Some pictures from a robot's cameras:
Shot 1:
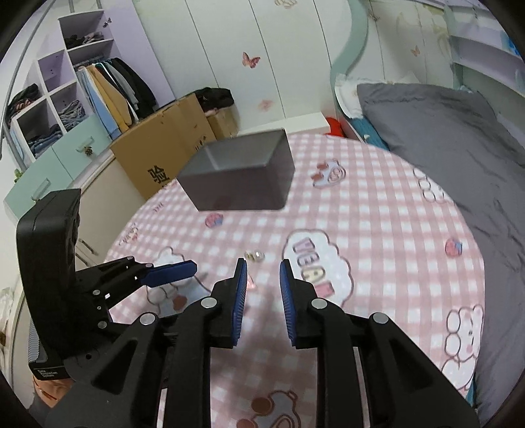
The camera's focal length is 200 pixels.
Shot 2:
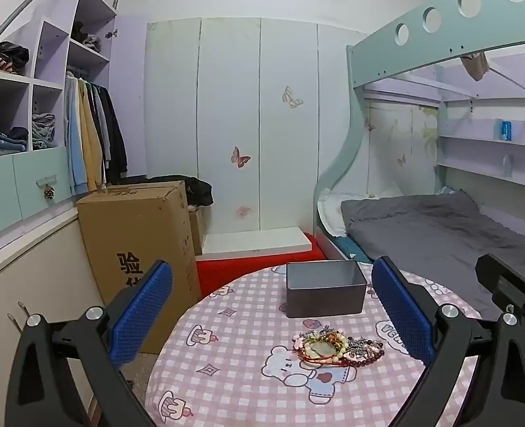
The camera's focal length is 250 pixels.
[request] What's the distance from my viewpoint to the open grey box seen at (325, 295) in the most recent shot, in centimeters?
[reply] Roughly 40.3 centimetres
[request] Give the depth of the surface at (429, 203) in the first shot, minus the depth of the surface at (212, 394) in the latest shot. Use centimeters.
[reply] -8.4 centimetres
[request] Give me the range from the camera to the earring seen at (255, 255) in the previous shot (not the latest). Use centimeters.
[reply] Roughly 21.4 centimetres
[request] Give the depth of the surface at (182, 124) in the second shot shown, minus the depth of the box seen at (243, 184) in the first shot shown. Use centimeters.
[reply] 119.9 centimetres
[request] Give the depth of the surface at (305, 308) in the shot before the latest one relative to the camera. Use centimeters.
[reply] Roughly 8.0 centimetres
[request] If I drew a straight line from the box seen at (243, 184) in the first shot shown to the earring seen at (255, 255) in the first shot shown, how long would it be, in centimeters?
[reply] Roughly 8.3 centimetres
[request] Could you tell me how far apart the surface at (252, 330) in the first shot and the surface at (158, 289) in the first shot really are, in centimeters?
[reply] Roughly 13.4 centimetres
